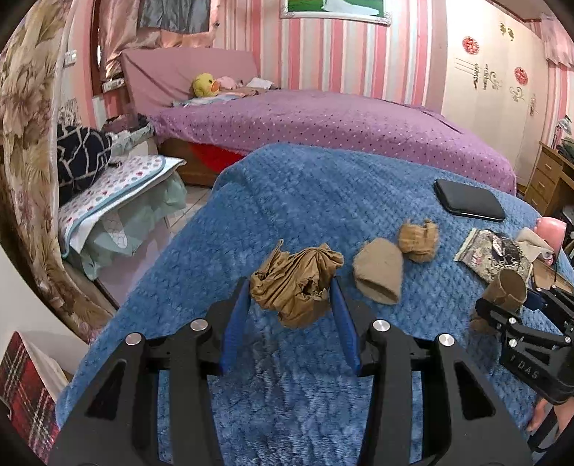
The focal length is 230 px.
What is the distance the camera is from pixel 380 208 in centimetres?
28.8

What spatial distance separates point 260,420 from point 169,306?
118mm

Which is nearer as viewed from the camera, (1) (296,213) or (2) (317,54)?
(1) (296,213)

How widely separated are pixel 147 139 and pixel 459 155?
62.78 inches

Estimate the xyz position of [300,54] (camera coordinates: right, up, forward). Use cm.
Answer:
(16.2, 219.8, 214.7)

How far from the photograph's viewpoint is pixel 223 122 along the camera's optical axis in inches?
38.69

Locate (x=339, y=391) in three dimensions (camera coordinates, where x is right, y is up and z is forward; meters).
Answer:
(0.034, -0.103, 0.119)

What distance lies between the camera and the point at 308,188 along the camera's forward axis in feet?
1.03

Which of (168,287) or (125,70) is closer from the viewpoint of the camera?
(168,287)

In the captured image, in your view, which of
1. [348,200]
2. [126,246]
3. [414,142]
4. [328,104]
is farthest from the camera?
[328,104]

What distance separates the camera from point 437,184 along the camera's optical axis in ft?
1.04

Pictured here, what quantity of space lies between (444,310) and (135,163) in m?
0.72

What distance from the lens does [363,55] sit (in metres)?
1.96

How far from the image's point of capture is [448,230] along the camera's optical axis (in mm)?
256

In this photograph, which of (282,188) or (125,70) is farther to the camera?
(125,70)

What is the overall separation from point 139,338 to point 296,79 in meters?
3.05

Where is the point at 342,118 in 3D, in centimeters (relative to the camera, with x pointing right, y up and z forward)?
(24.2, 50.4, 89.0)

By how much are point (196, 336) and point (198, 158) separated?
124.3 cm

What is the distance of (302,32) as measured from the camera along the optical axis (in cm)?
194.3

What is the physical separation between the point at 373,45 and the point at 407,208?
9.149 feet

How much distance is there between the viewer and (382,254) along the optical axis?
18.9 cm

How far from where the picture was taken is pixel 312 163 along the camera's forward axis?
368 mm

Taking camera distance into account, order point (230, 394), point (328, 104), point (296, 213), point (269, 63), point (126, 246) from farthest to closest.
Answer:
1. point (269, 63)
2. point (328, 104)
3. point (126, 246)
4. point (296, 213)
5. point (230, 394)
